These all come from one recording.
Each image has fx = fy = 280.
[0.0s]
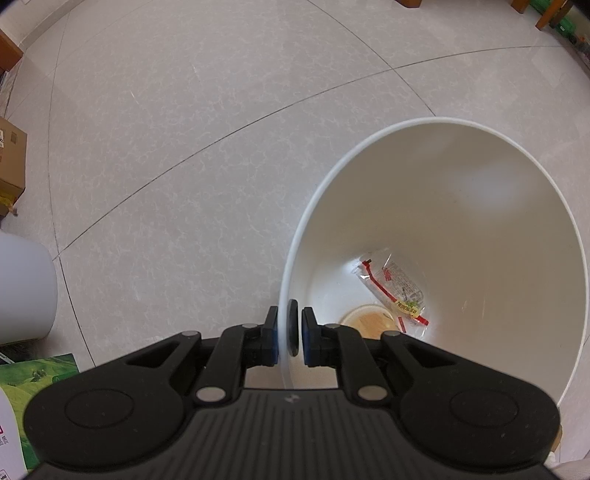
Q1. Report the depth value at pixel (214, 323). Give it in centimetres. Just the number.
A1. 38.8

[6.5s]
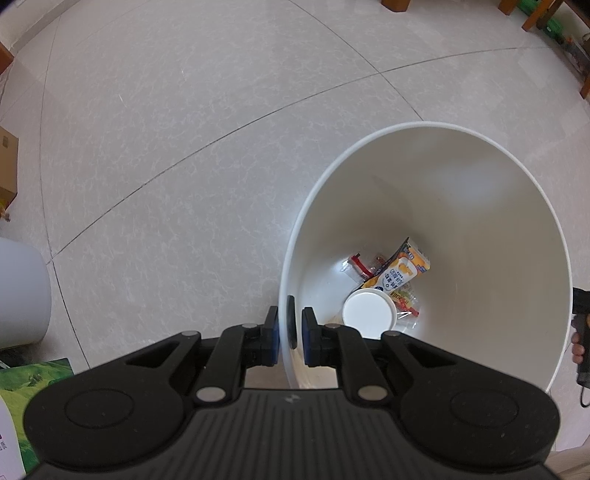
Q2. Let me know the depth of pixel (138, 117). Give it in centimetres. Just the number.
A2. 44.6

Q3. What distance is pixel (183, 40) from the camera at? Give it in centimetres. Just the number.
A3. 48.7

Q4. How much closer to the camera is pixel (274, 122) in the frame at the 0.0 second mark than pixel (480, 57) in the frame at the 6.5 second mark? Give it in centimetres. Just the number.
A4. 7.9

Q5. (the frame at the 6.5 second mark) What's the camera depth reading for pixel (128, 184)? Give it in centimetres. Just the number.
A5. 42.3

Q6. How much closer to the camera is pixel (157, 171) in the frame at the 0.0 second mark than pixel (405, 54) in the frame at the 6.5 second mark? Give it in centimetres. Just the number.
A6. 6.7

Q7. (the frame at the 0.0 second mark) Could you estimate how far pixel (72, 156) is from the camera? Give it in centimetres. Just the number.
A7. 44.0

